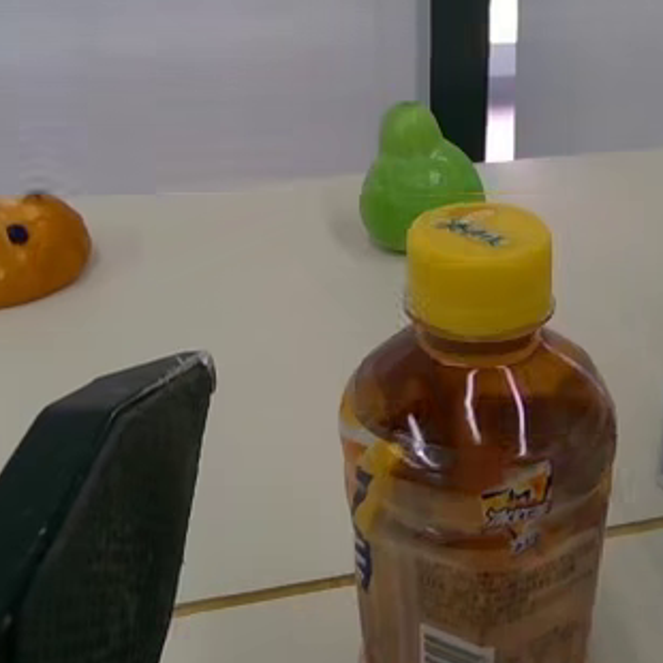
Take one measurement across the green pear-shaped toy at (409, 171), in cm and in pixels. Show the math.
True span ≈ 6.4 cm
Endpoints: (360, 206), (449, 143)
Apparent span = √((449 − 360)² + (206 − 143)²) = 109 px
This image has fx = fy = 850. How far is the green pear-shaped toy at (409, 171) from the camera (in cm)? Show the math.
Distance from the camera = focal length × true span / apparent span = 850 × 6.4 / 109 = 49.9 cm
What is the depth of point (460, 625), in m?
0.188
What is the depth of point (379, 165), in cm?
49.4
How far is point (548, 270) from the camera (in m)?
0.168
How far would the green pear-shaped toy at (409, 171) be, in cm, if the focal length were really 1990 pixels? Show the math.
Distance from the camera = focal length × true span / apparent span = 1990 × 6.4 / 109 = 116.8 cm
